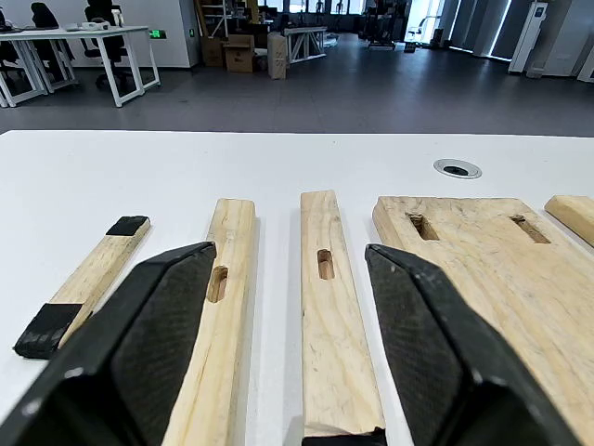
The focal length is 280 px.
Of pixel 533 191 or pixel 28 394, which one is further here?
pixel 533 191

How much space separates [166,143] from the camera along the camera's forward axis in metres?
0.422

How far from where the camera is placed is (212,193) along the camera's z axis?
31.5cm

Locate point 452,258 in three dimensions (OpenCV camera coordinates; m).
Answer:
(0.112, 0.015, 0.202)

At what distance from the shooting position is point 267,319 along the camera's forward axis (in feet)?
0.621

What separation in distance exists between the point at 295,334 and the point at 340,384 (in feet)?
0.165

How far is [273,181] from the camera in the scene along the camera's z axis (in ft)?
1.117

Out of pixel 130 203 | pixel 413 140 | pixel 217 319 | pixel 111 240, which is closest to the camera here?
pixel 217 319

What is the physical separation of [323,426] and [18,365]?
0.591ft

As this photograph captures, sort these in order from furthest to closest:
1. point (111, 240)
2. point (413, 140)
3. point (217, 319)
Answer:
point (413, 140), point (111, 240), point (217, 319)

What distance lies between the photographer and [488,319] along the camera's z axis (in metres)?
0.162

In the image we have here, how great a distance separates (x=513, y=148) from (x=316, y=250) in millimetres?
426

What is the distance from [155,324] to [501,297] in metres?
0.196

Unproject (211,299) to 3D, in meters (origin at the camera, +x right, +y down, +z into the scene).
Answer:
(-0.055, 0.039, 0.179)

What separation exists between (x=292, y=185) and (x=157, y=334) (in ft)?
0.938

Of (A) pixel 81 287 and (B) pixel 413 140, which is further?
(B) pixel 413 140

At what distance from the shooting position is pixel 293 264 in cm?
23.0

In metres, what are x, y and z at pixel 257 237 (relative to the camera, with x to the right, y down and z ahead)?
(-0.036, 0.000, 0.256)

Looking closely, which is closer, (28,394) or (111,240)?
(28,394)

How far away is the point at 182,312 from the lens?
76 millimetres

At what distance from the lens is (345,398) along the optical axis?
0.131 meters

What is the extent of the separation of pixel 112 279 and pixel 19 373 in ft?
0.239

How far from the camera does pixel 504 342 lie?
0.053 meters
